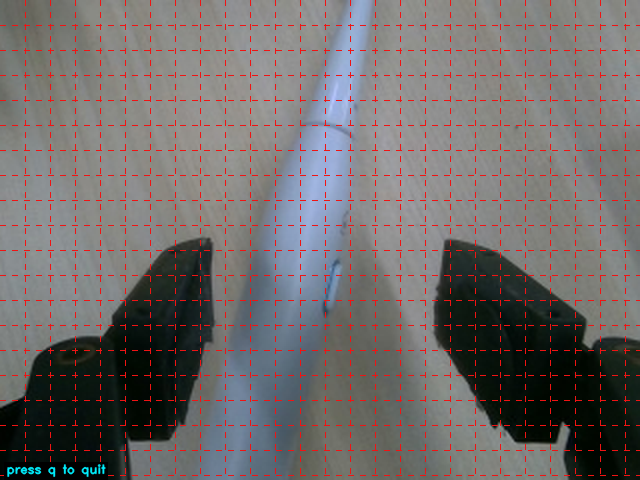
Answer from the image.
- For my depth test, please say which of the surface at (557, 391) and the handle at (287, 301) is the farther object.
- The handle at (287, 301).
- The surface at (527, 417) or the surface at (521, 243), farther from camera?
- The surface at (521, 243).
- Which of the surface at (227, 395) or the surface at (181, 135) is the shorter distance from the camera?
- The surface at (227, 395).
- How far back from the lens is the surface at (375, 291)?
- 0.137 m.
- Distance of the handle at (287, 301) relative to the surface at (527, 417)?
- 0.058 m.
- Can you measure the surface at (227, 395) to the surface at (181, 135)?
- 0.082 m.
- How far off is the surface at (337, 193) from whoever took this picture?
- 0.120 m.
